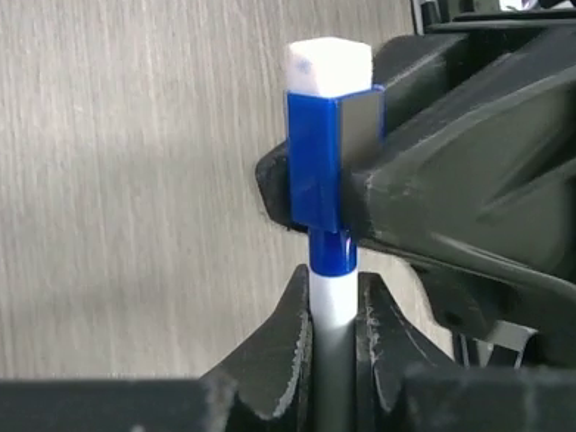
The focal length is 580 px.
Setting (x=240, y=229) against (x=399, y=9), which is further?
(x=399, y=9)

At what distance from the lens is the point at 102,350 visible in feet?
0.914

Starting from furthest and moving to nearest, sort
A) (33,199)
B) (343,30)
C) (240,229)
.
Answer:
(343,30), (240,229), (33,199)

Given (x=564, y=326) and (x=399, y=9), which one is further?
(x=399, y=9)

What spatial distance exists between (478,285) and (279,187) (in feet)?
0.293

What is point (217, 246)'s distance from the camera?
0.316 meters

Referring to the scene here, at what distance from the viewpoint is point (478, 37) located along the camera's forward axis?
14.6 centimetres

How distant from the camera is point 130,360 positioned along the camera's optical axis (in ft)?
0.933

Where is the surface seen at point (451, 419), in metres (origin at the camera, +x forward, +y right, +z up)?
(0.033, 0.010, -0.012)

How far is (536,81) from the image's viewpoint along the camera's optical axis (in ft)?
0.348

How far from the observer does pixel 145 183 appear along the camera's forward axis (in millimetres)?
300

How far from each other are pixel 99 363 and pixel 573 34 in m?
0.241

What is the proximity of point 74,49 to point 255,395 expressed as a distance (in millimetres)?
258

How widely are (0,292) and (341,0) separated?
0.269 m

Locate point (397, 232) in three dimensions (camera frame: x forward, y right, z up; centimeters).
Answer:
(9.7, 1.9, -0.3)

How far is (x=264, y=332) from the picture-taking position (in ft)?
0.341

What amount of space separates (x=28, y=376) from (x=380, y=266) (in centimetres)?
20.8

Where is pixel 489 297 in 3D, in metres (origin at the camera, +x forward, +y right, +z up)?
(0.169, 0.061, -0.024)

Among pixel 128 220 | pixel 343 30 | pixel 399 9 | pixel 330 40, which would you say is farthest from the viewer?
pixel 399 9

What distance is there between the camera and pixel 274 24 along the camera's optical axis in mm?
355

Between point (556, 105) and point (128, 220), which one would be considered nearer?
point (556, 105)

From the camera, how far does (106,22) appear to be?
300 mm

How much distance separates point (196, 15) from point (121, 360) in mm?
187
